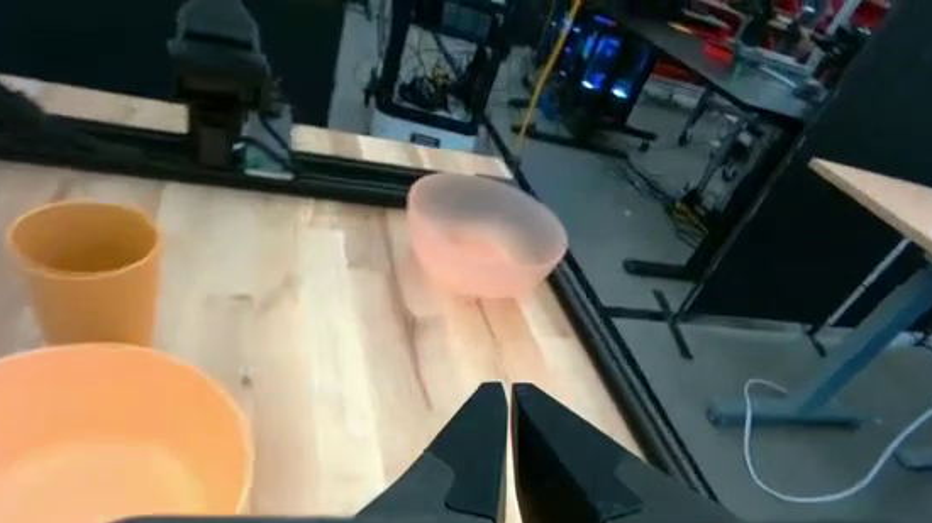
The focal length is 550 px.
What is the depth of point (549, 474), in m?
0.077
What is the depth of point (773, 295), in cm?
238.5
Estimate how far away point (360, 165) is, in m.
0.681
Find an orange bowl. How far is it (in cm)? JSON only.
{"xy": [80, 437], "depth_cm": 32.6}
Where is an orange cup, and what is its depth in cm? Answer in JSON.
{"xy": [83, 244], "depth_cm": 35.9}
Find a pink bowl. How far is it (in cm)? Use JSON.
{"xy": [487, 234], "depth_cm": 67.5}
